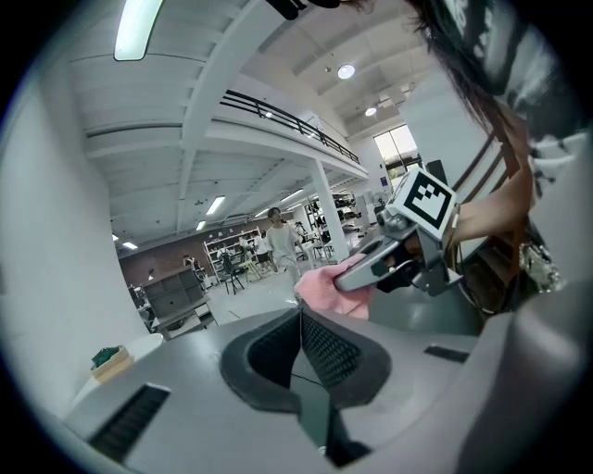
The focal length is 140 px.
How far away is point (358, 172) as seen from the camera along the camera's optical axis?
537.7 cm

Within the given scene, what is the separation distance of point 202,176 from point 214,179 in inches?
12.88

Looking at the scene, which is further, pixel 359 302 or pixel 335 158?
pixel 335 158

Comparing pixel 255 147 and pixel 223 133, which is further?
pixel 255 147

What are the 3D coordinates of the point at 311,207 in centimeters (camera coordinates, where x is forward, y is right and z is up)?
(353.5, 37.0, 77.4)

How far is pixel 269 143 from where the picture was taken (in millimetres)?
1878

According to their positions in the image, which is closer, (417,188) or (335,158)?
(417,188)

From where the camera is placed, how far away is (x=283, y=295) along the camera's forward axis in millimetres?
2990

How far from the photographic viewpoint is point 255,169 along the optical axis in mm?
2996

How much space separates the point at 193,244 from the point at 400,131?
1043.2 cm

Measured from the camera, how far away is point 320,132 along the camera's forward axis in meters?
3.731

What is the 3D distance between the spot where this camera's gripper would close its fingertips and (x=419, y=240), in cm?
14.0

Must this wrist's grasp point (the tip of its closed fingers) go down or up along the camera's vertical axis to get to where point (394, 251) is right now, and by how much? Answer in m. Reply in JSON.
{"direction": "up", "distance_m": 0.036}

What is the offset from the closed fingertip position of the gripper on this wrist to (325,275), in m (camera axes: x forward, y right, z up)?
(0.084, 0.032, -0.001)

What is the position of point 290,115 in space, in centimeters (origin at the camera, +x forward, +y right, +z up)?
(270.2, -16.6, 294.1)

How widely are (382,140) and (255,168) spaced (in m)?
6.786

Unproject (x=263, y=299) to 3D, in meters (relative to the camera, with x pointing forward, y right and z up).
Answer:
(3.020, -0.780, -1.429)

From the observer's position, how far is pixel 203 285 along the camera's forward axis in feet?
15.366

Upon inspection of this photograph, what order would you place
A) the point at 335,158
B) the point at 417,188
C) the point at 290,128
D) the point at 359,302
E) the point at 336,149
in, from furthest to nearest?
the point at 336,149 > the point at 335,158 > the point at 290,128 > the point at 359,302 > the point at 417,188

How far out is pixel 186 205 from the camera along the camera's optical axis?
313.9cm

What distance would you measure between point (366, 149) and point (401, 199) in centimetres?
831.9

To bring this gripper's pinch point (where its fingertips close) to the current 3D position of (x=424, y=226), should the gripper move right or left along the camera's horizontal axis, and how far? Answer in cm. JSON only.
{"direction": "right", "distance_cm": 13.1}

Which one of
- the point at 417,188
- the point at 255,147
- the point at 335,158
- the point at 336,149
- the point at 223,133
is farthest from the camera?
the point at 336,149

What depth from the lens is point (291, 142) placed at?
7.517 feet

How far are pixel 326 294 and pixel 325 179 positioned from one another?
3.189 metres

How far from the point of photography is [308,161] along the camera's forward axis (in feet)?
9.331

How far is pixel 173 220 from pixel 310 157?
4.488m
